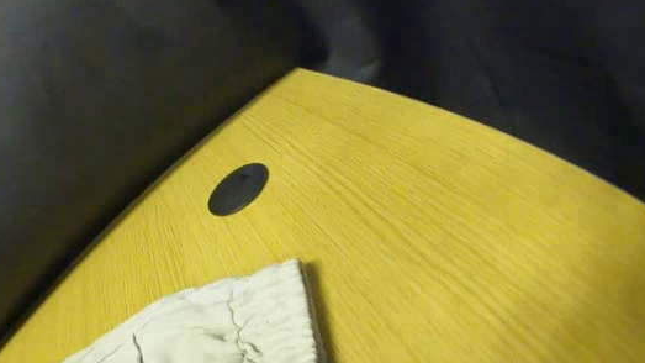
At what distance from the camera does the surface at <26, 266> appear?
Around 0.331 metres.
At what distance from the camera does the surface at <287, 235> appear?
Around 0.232 metres.
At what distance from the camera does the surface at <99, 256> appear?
Around 0.335 metres.
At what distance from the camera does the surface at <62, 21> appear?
Around 0.267 metres.
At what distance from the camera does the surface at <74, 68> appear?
Around 0.292 metres.
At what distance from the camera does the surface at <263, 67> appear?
Around 0.400 metres.
